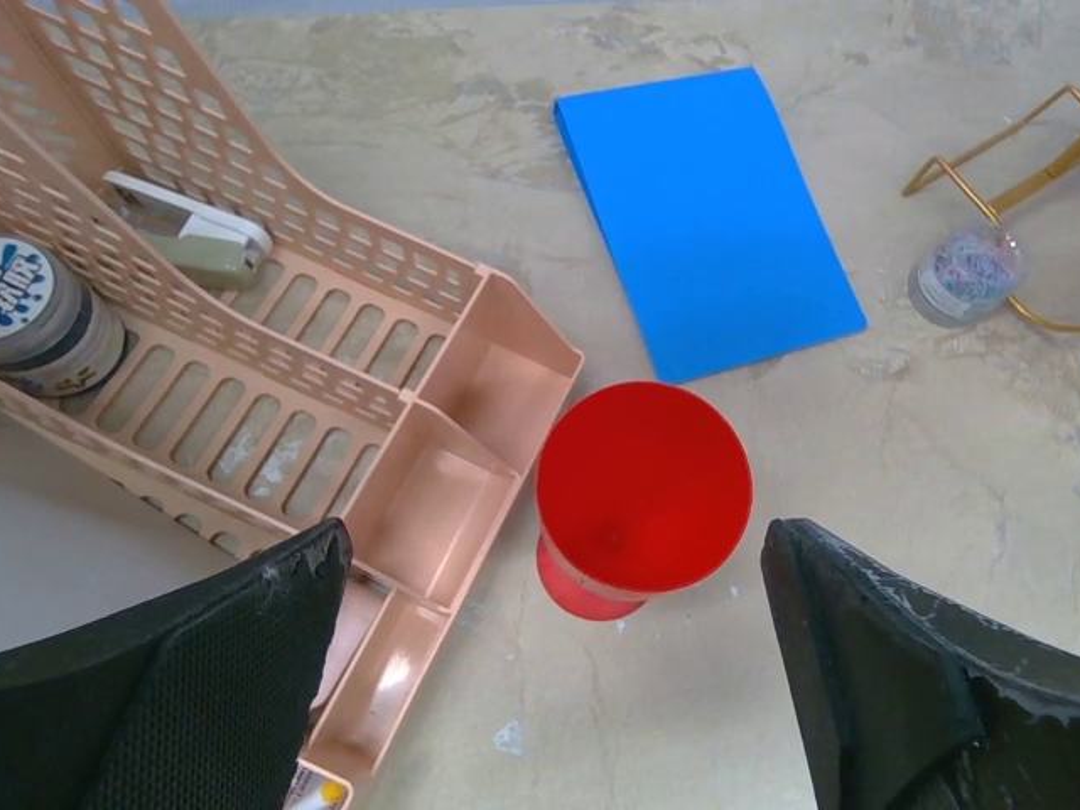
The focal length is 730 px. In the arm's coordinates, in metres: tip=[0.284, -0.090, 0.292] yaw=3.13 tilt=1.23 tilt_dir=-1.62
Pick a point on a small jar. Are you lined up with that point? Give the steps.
Small jar: pixel (964, 274)
Spot straight below the gripper: (529, 648)
Gap right in the picture ≈ 0.278 m
Gap up in the picture ≈ 0.240 m
Picture right, in the arm's axes = (cos(yaw), sin(yaw)) = (cos(3.13), sin(3.13)) = (-1.000, 0.012)
Picture up, in the arm's axes = (-sin(yaw), cos(yaw)) = (-0.012, -1.000)
Move = gap right · picture right + gap up · picture up = 0.278 · (-1.000, 0.012) + 0.240 · (-0.012, -1.000) = (-0.281, -0.237) m
Target = tip + move = (0.284, -0.090) + (-0.281, -0.237) = (0.003, -0.327) m
Distance to move = √((-0.281)² + (-0.237)²) = 0.368 m
Lined up (within 0.02 m)? 0.368 ≥ 0.02, so no
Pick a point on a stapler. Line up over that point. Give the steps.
Stapler: pixel (188, 228)
Spot straight below the gripper: (529, 648)
Gap right in the picture ≈ -0.215 m
Gap up in the picture ≈ 0.231 m
Picture right, in the arm's axes = (cos(yaw), sin(yaw)) = (cos(3.13), sin(3.13)) = (-1.000, 0.012)
Picture up, in the arm's axes = (-sin(yaw), cos(yaw)) = (-0.012, -1.000)
Move = gap right · picture right + gap up · picture up = -0.215 · (-1.000, 0.012) + 0.231 · (-0.012, -1.000) = (0.212, -0.234) m
Target = tip + move = (0.284, -0.090) + (0.212, -0.234) = (0.496, -0.324) m
Distance to move = √(0.212² + (-0.234)²) = 0.316 m
Already lined up (within 0.02 m)? 0.316 ≥ 0.02, so no
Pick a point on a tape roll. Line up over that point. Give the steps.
Tape roll: pixel (2, 304)
Spot straight below the gripper: (529, 648)
Gap right in the picture ≈ -0.269 m
Gap up in the picture ≈ 0.150 m
Picture right, in the arm's axes = (cos(yaw), sin(yaw)) = (cos(3.13), sin(3.13)) = (-1.000, 0.012)
Picture up, in the arm's axes = (-sin(yaw), cos(yaw)) = (-0.012, -1.000)
Move = gap right · picture right + gap up · picture up = -0.269 · (-1.000, 0.012) + 0.150 · (-0.012, -1.000) = (0.267, -0.153) m
Target = tip + move = (0.284, -0.090) + (0.267, -0.153) = (0.551, -0.243) m
Distance to move = √(0.267² + (-0.153)²) = 0.308 m
Already lined up (within 0.02 m)? 0.308 ≥ 0.02, so no
